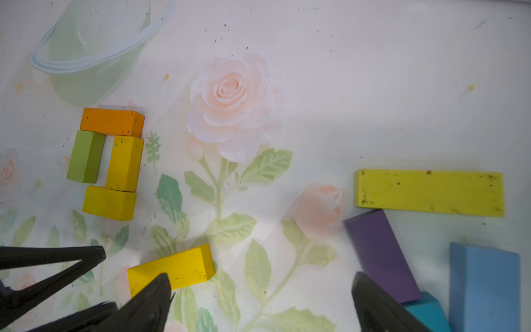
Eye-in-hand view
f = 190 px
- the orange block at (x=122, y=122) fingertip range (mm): 228
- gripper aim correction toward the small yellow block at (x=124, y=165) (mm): 155 left, 1 up
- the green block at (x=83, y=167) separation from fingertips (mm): 258
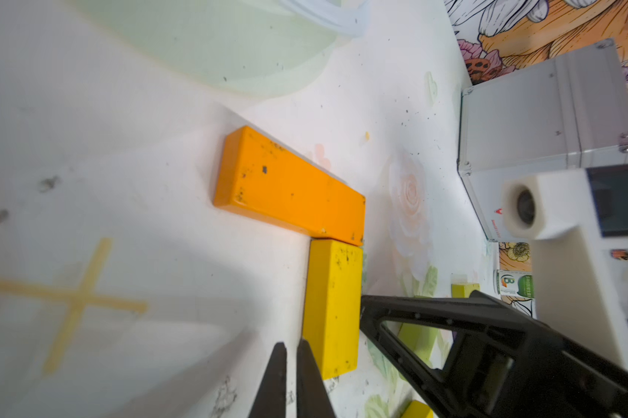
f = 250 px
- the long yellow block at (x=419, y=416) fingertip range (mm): 165
